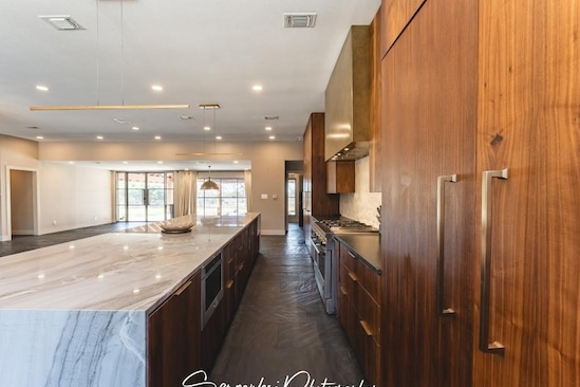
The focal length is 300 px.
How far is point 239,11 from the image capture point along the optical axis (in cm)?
256

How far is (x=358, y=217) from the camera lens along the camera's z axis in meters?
4.45

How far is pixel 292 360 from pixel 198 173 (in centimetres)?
1155

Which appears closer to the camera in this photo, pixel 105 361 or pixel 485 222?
pixel 485 222

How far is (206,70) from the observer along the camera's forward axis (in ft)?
12.4

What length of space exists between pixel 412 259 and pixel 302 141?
26.1 feet

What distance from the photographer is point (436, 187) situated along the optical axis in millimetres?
1049

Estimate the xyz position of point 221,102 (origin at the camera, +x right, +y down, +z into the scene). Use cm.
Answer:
(-117, -155, 507)

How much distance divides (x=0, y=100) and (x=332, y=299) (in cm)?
614

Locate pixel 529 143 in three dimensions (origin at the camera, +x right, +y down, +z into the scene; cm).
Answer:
(56, -12, 72)

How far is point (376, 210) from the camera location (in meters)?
3.63

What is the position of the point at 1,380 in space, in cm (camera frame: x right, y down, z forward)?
(-106, 68, 105)

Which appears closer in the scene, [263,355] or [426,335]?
[426,335]

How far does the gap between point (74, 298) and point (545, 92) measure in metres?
1.64

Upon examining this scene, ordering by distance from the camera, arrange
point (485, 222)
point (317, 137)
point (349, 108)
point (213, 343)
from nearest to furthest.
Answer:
point (485, 222) → point (213, 343) → point (349, 108) → point (317, 137)

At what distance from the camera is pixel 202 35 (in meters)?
2.94

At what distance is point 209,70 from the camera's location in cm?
378

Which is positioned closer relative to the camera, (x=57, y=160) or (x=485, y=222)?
(x=485, y=222)

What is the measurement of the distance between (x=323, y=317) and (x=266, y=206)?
6.10 meters

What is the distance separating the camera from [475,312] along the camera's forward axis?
2.83ft

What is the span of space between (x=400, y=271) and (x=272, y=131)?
264 inches

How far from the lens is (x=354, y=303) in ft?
7.45

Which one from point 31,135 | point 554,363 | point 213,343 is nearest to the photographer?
point 554,363
